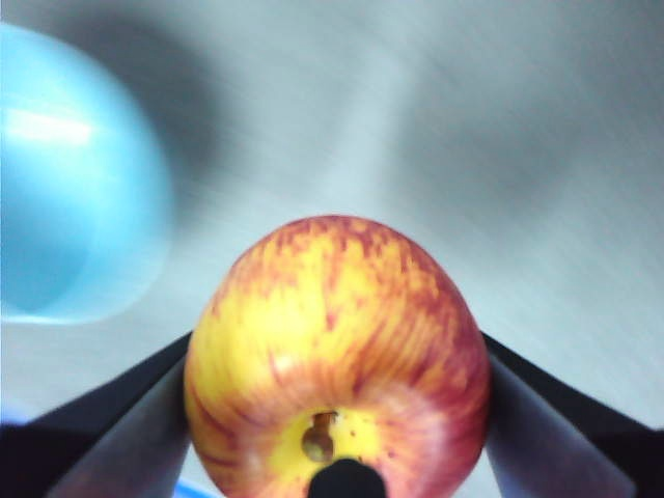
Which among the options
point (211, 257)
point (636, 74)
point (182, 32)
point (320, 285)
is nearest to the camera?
point (320, 285)

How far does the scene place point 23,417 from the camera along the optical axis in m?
0.275

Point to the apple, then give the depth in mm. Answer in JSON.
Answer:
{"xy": [337, 358], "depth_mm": 84}

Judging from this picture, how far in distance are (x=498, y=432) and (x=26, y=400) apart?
10.92 inches

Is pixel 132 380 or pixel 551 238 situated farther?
pixel 551 238

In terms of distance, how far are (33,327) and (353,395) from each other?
0.807 ft

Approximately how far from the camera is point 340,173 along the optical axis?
0.220 meters

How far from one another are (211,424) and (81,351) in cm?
20.6

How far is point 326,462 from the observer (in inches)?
3.60

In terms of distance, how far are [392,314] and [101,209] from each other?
203 millimetres

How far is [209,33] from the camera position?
0.698 ft

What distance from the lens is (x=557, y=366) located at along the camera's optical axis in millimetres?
225

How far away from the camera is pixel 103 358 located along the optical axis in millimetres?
259

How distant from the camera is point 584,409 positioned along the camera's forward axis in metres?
0.088

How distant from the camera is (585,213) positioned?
20.9cm

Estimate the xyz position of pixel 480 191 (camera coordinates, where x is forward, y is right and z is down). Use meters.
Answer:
(0.213, 0.064, -0.025)

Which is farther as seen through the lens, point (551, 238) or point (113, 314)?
point (113, 314)

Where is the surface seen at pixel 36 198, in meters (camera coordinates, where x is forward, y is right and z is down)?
(0.242, -0.156, -0.025)
